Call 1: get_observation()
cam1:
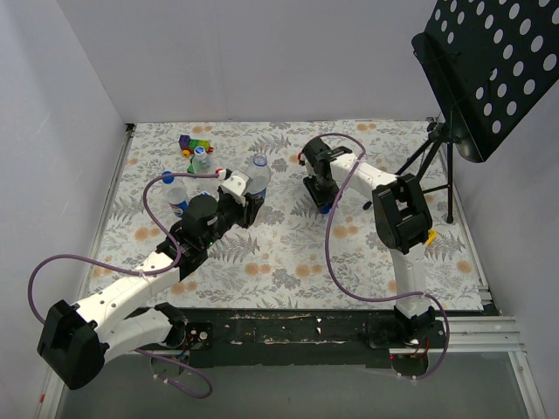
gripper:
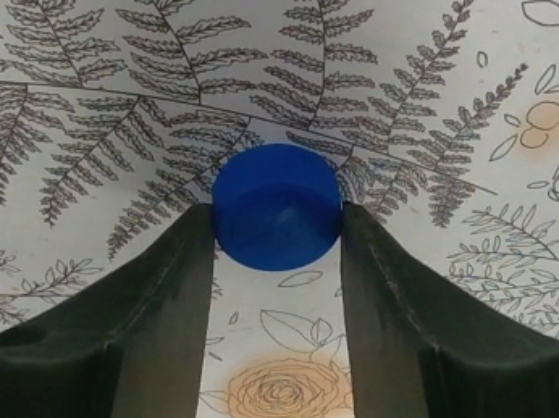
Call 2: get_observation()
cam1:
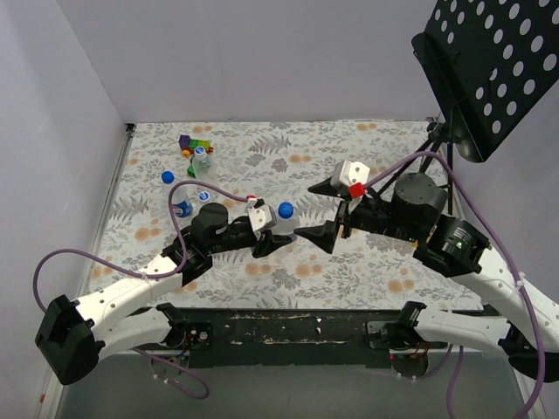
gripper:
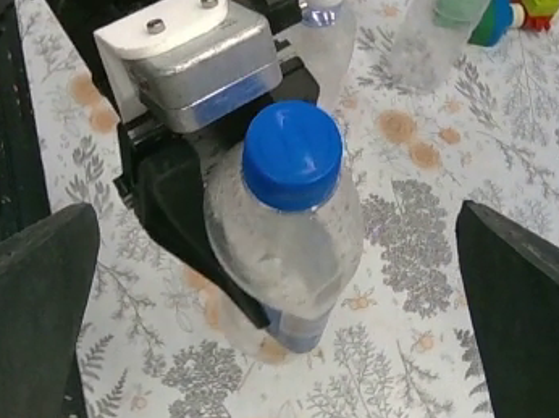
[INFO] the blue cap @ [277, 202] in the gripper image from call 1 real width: 29 mm.
